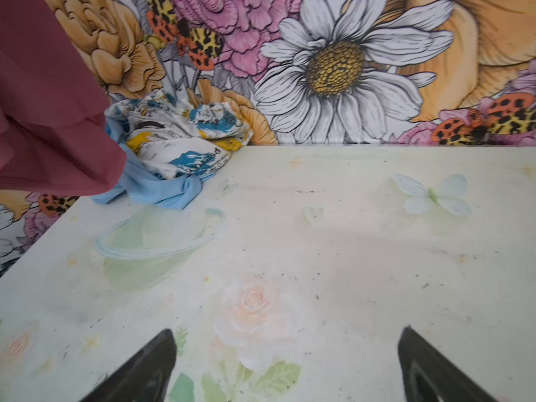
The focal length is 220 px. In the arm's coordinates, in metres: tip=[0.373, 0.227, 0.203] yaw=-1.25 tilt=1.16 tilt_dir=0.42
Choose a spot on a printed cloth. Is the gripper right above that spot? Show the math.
Printed cloth: at (179, 139)
Going straight down, the gripper lands at: (323, 381)
Gap right in the image ≈ -0.234 m
Gap up in the image ≈ 0.362 m
Image right, in the arm's axes = (cos(yaw), sin(yaw)) = (cos(-1.25), sin(-1.25)) = (0.315, -0.949)
Image up, in the arm's axes = (-sin(yaw), cos(yaw)) = (0.949, 0.315)
Move = gap right × image right + gap up × image up = -0.234 × (0.315, -0.949) + 0.362 × (0.949, 0.315) = (0.270, 0.336) m
New position = tip + move = (0.373, 0.227) + (0.270, 0.336) = (0.643, 0.563) m
Distance to move = √(0.270² + 0.336²) = 0.431 m
Lined up (within 0.02 m)? 0.431 ≥ 0.02, so no
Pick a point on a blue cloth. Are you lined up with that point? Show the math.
Blue cloth: at (158, 191)
Going straight down, the gripper lands at: (323, 381)
Gap right in the image ≈ -0.279 m
Gap up in the image ≈ 0.280 m
Image right, in the arm's axes = (cos(yaw), sin(yaw)) = (cos(-1.25), sin(-1.25)) = (0.315, -0.949)
Image up, in the arm's axes = (-sin(yaw), cos(yaw)) = (0.949, 0.315)
Move = gap right × image right + gap up × image up = -0.279 × (0.315, -0.949) + 0.280 × (0.949, 0.315) = (0.178, 0.353) m
New position = tip + move = (0.373, 0.227) + (0.178, 0.353) = (0.551, 0.580) m
Distance to move = √(0.178² + 0.353²) = 0.395 m
Lined up (within 0.02 m)? 0.395 ≥ 0.02, so no
